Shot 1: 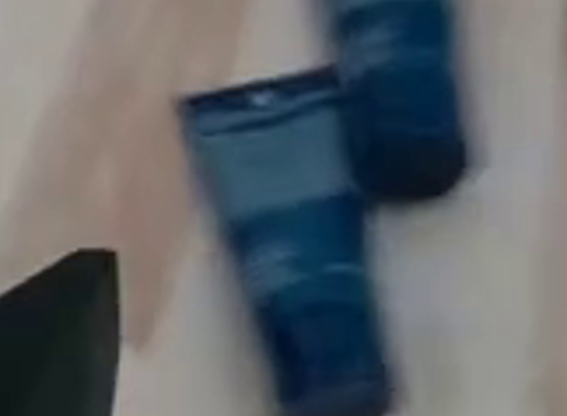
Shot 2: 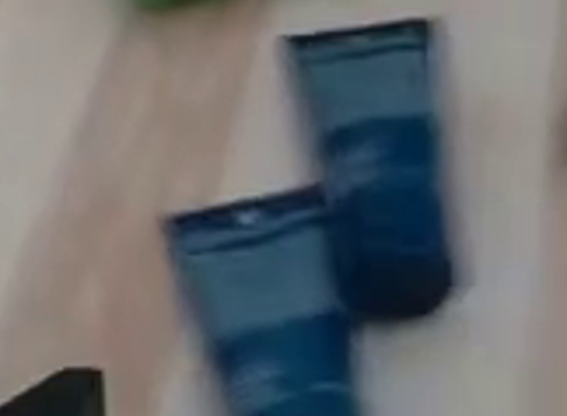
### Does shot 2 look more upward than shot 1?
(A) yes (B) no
(A)

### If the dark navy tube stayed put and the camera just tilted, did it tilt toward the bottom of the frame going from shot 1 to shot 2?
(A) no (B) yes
(A)

